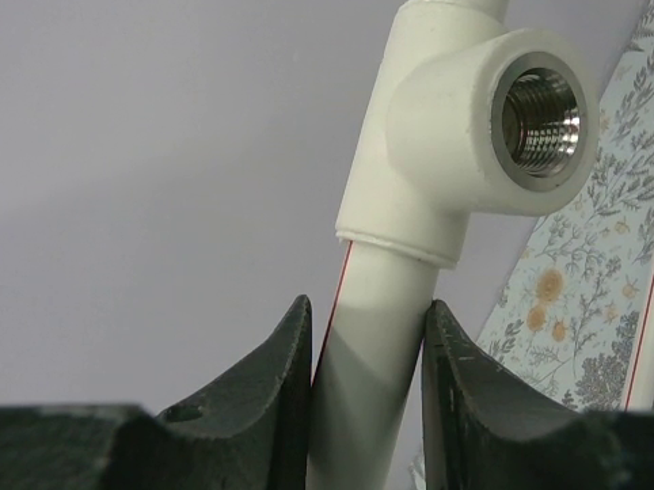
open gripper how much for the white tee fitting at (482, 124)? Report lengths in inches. It measures about 2.2 inches.
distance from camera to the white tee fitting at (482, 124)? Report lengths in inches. 4.1 inches or so.
